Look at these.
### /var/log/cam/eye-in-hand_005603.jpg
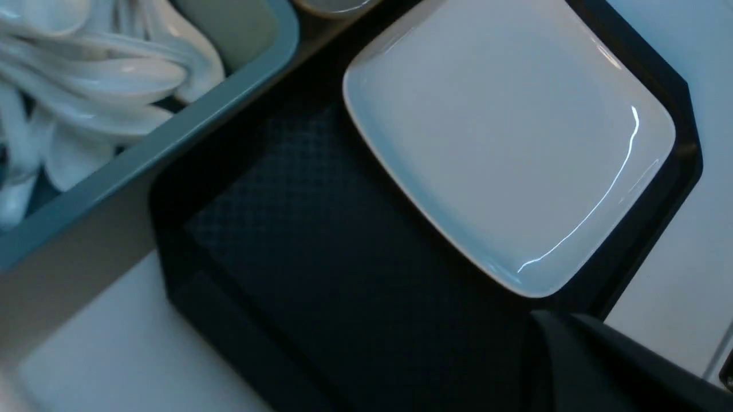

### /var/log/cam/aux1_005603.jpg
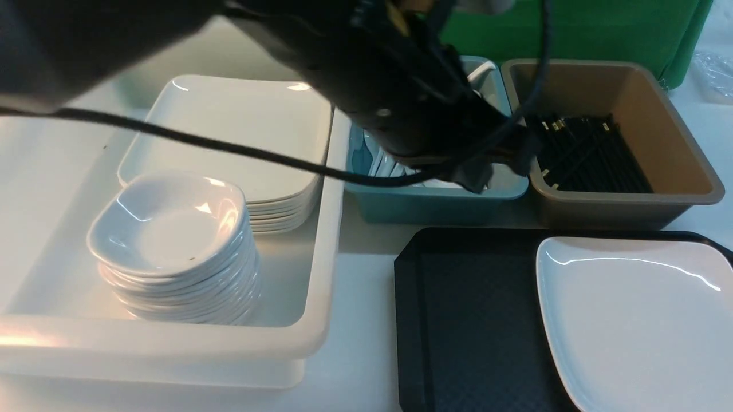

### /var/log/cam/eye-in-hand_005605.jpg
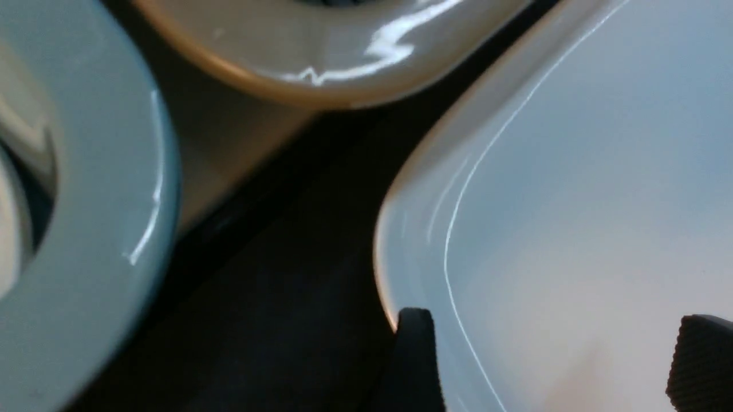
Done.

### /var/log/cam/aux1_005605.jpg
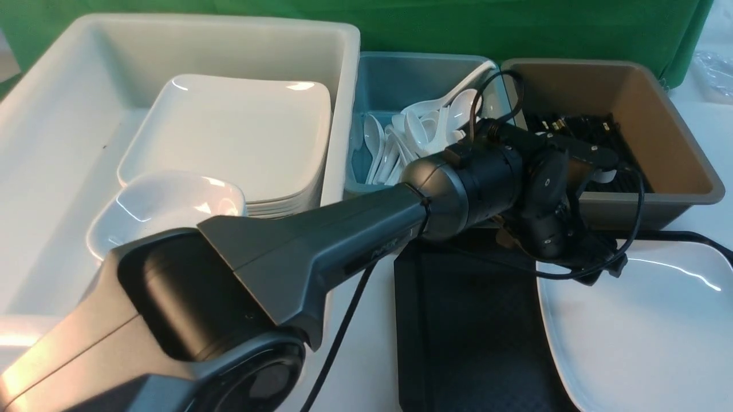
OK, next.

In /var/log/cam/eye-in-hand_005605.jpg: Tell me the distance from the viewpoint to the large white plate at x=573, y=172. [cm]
Approximately 16.4 centimeters.
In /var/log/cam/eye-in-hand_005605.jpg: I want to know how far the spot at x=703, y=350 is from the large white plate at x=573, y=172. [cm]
Roughly 7.3 centimeters in a straight line.
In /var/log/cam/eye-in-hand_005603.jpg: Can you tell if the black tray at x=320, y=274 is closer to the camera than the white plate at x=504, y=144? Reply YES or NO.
YES
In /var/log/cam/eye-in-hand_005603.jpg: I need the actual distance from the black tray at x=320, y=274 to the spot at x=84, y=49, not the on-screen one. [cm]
Somewhere around 20.6 centimeters.
